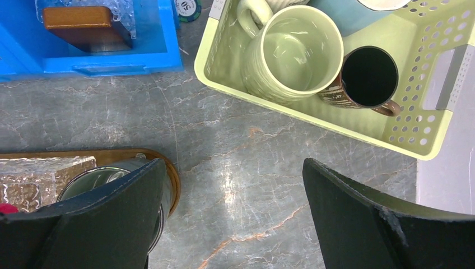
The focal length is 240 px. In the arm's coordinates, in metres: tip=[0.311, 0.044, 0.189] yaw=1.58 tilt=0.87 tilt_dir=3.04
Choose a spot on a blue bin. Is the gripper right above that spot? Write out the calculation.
Blue bin: pixel (37, 56)
Going straight down, the gripper lands at: (217, 144)
Offset right in the picture ~ -0.180 m
Offset up in the picture ~ 0.093 m
Picture right, in the arm's axes = (cos(yaw), sin(yaw)) = (cos(1.58), sin(1.58)) = (-0.009, 1.000)
Picture up, in the arm's axes = (-sin(yaw), cos(yaw)) = (-1.000, -0.009)
Move = offset right * picture right + offset up * picture up = -0.180 * (-0.009, 1.000) + 0.093 * (-1.000, -0.009) = (-0.091, -0.181) m
Target = tip + move = (0.311, 0.044) + (-0.091, -0.181) = (0.220, -0.137) m
Distance to move = sqrt((-0.091)**2 + (-0.181)**2) = 0.203 m
Lined up (within 0.02 m)? 0.203 >= 0.02, so no
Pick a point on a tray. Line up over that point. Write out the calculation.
Tray: pixel (424, 35)
Going straight down, the gripper lands at: (217, 144)
Offset right in the picture ~ 0.290 m
Offset up in the picture ~ 0.154 m
Picture right, in the arm's axes = (cos(yaw), sin(yaw)) = (cos(1.58), sin(1.58)) = (-0.009, 1.000)
Picture up, in the arm's axes = (-sin(yaw), cos(yaw)) = (-1.000, -0.009)
Move = offset right * picture right + offset up * picture up = 0.290 * (-0.009, 1.000) + 0.154 * (-1.000, -0.009) = (-0.157, 0.289) m
Target = tip + move = (0.311, 0.044) + (-0.157, 0.289) = (0.154, 0.333) m
Distance to move = sqrt((-0.157)**2 + 0.289**2) = 0.329 m
Lined up to begin with (within 0.02 m)? 0.329 >= 0.02, so no
